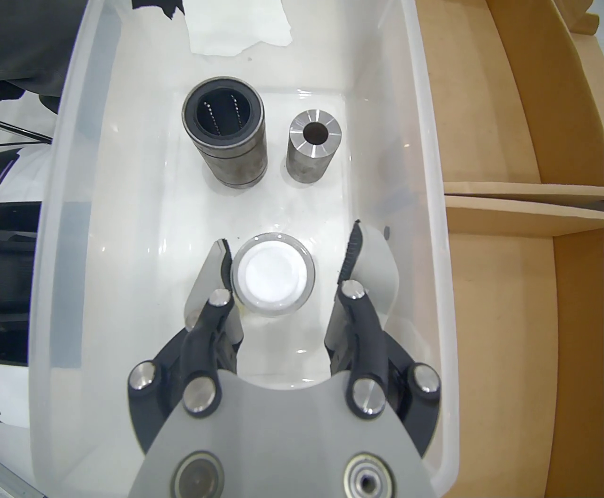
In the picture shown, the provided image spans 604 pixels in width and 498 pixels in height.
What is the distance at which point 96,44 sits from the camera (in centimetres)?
11.5

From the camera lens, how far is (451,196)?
0.144 metres

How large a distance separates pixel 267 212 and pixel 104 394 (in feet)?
0.552

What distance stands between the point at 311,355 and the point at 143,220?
181 millimetres

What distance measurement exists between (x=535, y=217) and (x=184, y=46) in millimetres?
301

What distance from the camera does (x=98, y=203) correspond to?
132 mm

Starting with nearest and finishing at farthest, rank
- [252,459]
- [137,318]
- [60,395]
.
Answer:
[252,459] < [60,395] < [137,318]

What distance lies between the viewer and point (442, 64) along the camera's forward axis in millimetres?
234

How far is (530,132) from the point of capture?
0.231 meters

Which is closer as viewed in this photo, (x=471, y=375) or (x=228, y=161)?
(x=228, y=161)

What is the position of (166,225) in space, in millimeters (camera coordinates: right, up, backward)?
(-113, 13, -195)

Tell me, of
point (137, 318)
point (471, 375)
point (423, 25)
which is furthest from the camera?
point (423, 25)

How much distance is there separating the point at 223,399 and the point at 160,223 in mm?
179

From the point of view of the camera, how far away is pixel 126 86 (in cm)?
15.4

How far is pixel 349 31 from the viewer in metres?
0.163

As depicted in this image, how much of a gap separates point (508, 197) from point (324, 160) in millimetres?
135

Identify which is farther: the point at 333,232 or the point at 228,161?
the point at 333,232

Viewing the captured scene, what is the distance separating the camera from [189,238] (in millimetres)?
195

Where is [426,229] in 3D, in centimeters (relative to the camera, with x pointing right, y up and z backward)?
(6.7, 0.5, -11.4)

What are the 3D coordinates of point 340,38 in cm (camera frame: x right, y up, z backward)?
(3.5, 15.8, -16.8)

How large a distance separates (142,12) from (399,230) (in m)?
0.226

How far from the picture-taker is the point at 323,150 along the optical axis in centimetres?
16.0

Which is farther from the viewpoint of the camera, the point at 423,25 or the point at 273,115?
the point at 423,25
